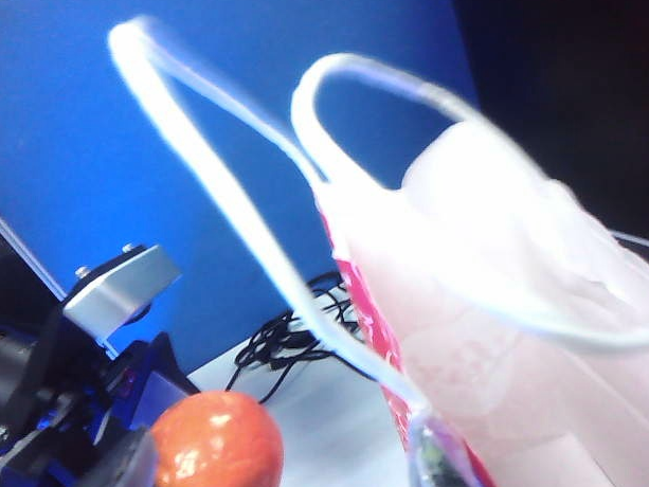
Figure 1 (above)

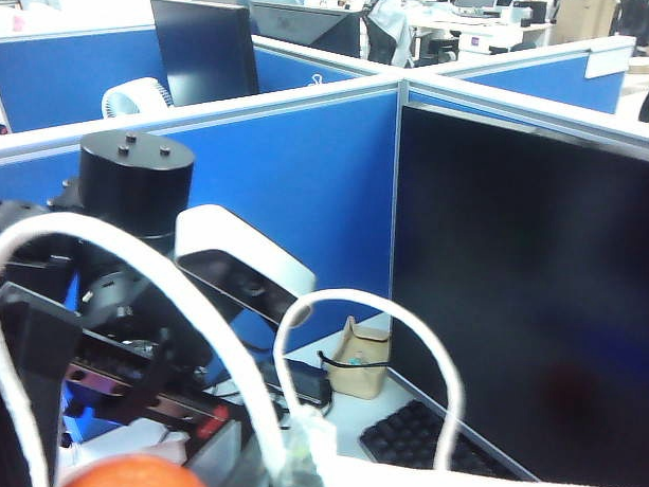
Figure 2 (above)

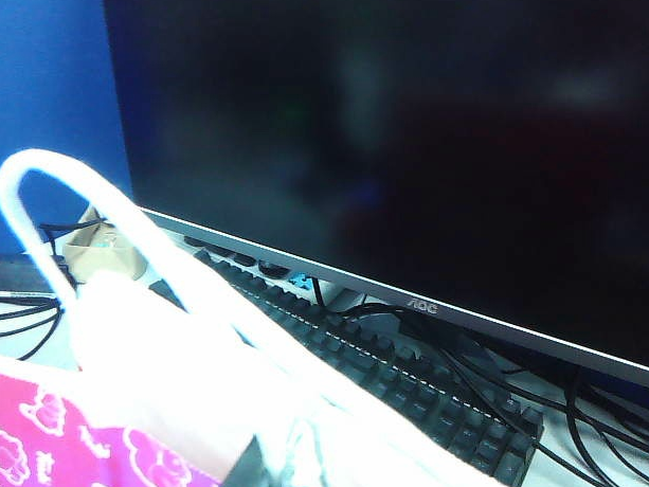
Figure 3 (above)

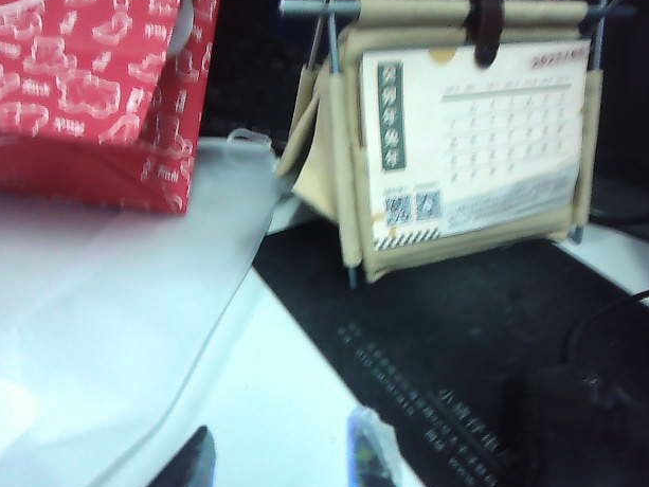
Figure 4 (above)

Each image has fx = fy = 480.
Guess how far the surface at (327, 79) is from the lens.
Approx. 27.4cm
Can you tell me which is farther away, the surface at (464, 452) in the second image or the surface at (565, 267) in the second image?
The surface at (464, 452) in the second image
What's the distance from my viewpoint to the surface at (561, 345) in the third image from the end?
Approx. 42.3cm
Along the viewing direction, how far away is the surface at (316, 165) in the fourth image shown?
Approx. 29.9cm
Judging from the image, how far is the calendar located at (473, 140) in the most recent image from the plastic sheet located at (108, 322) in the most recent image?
Approx. 23.9cm
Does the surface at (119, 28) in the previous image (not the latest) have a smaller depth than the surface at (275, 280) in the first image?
Yes
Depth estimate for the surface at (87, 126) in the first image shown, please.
Approx. 48.2cm
